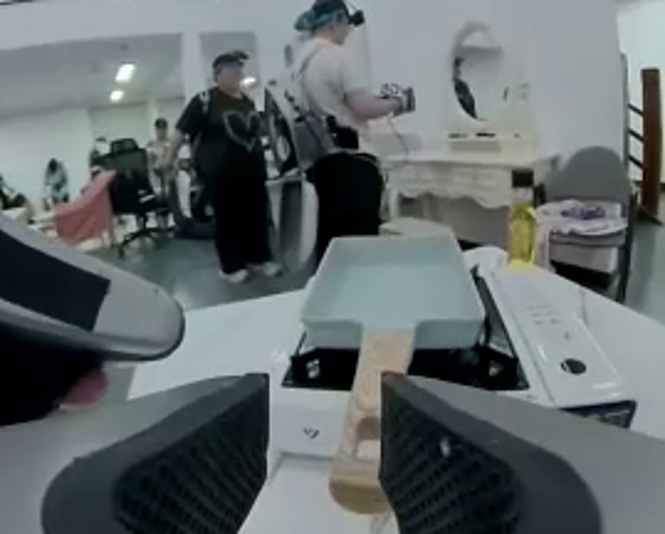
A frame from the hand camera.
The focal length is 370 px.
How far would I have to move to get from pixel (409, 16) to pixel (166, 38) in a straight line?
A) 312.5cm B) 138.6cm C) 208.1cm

A)

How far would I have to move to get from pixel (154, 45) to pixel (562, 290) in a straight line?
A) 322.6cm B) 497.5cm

B)

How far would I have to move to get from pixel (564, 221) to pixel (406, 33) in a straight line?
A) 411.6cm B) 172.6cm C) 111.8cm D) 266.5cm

B)

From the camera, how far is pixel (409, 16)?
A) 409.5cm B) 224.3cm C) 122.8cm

B)

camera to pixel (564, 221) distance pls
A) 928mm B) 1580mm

B)

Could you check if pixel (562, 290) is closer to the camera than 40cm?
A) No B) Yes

A)

